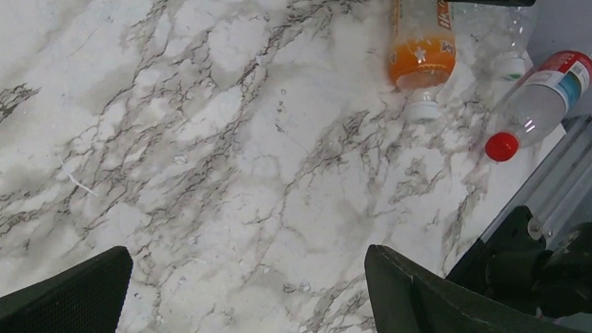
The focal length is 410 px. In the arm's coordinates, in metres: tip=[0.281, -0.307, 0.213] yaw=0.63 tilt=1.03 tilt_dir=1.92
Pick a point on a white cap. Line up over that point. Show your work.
White cap: at (421, 111)
Where the gripper would land: (148, 247)
Error right in the image ~ 0.298 m
Error up in the image ~ 0.153 m
Image right, in the arm's axes = (cos(yaw), sin(yaw)) = (cos(0.63), sin(0.63)) = (0.808, 0.589)
Image up, in the arm's axes = (-sin(yaw), cos(yaw)) = (-0.589, 0.808)
Move = error right * image right + error up * image up = 0.298 * (0.808, 0.589) + 0.153 * (-0.589, 0.808) = (0.151, 0.299) m
Goal = tip + move = (0.281, -0.307) + (0.151, 0.299) = (0.432, -0.008) m
Distance to move = sqrt(0.151**2 + 0.299**2) = 0.335 m
Lined up before moving (within 0.02 m)? 0.335 >= 0.02, so no
